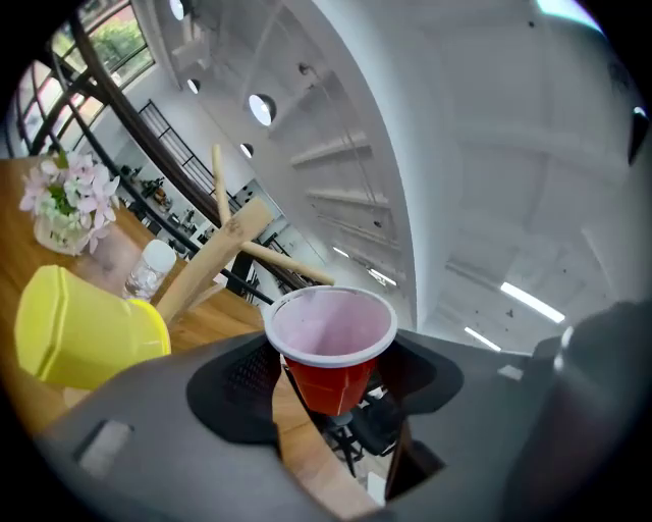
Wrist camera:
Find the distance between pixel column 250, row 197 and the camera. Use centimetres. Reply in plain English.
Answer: In this image, the depth of pixel column 250, row 197 is roughly 601.6 cm.
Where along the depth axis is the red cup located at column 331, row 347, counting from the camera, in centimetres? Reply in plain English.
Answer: The distance from the camera to the red cup located at column 331, row 347 is 9.7 cm.
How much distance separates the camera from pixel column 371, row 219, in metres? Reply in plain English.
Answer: Relative to the camera, pixel column 371, row 219 sits at a depth of 4.467 m.
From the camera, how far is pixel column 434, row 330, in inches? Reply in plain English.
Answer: The distance from the camera to pixel column 434, row 330 is 172.9 in.
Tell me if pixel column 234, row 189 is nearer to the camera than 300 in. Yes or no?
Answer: yes
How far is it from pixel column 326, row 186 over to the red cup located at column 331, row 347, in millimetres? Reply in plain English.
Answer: Straight-line distance, pixel column 326, row 186 to the red cup located at column 331, row 347: 5605 mm.
